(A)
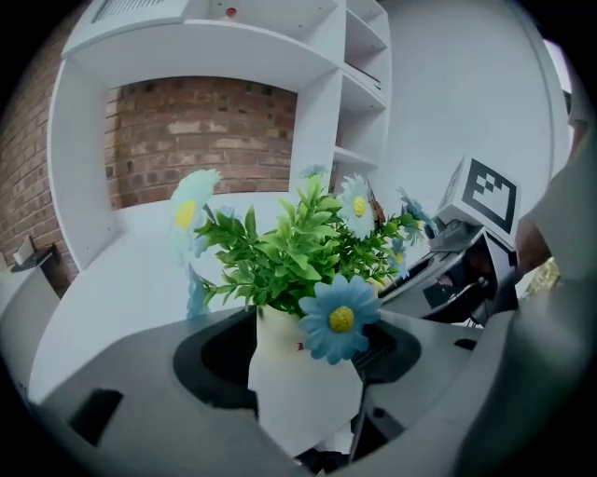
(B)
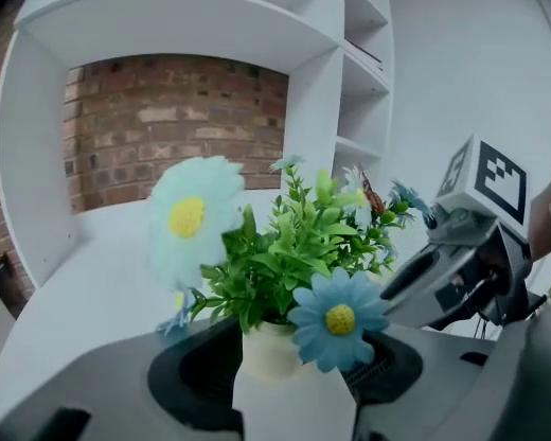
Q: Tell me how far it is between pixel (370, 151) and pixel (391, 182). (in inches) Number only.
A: 5.9
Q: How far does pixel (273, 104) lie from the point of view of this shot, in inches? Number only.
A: 22.3
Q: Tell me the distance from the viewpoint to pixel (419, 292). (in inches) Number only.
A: 3.2
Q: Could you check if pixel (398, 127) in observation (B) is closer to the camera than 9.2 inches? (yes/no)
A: no
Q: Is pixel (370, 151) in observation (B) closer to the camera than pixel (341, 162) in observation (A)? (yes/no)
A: yes
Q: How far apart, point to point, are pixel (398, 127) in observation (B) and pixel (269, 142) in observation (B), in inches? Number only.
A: 19.1
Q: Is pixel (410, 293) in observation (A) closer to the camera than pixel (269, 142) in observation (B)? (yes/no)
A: yes
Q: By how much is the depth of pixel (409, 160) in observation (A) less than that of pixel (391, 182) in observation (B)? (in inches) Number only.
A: 3.2
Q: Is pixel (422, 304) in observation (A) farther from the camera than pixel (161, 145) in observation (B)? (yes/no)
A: no
